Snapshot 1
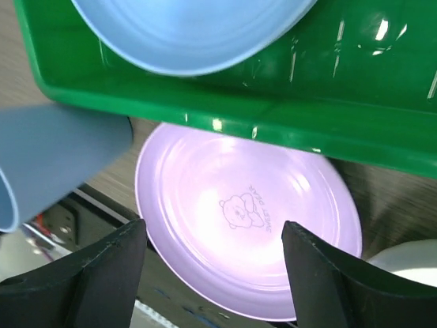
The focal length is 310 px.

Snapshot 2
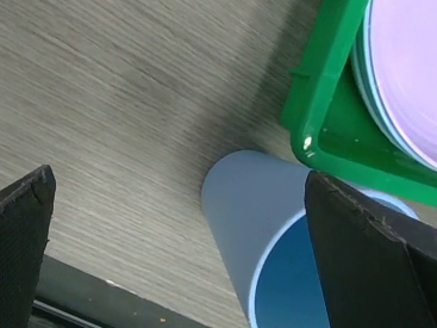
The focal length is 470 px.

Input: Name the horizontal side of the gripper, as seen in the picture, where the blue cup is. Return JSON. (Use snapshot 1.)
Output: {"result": "left"}
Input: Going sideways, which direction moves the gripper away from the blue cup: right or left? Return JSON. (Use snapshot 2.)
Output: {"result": "left"}
